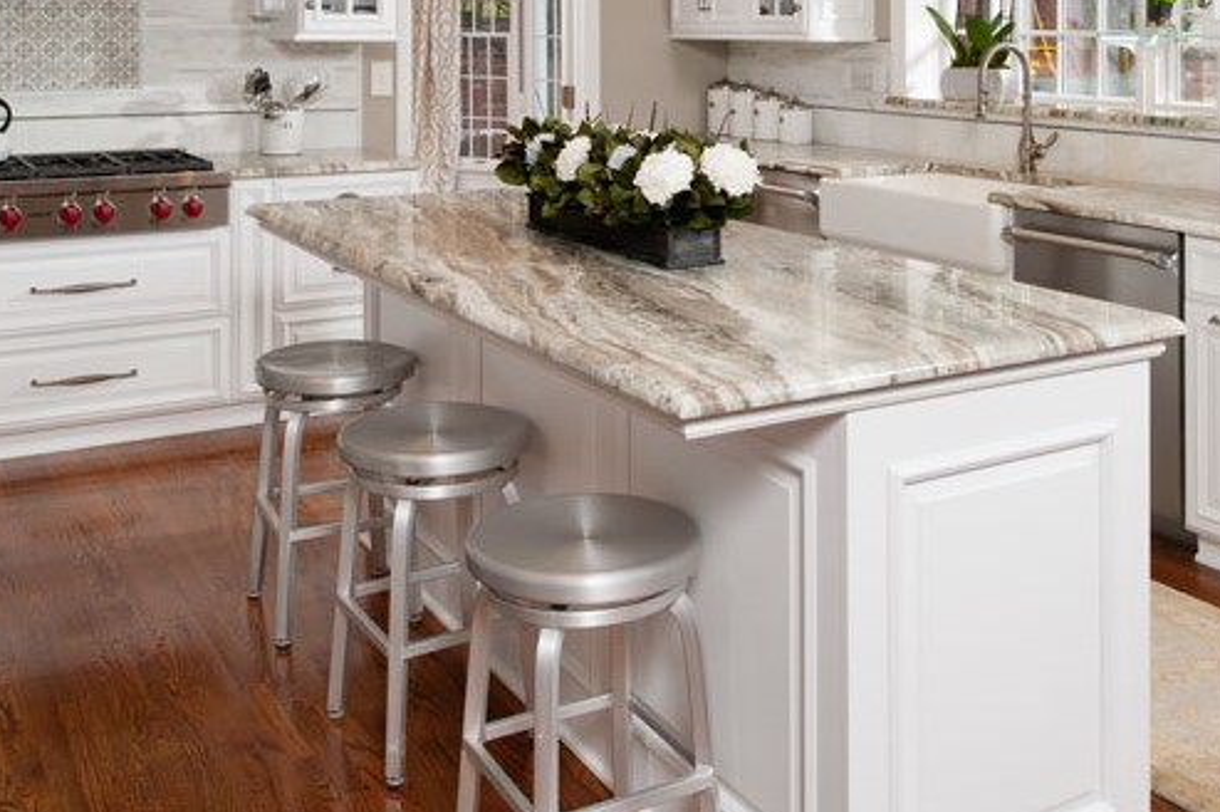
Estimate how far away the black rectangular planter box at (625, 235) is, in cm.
300.2
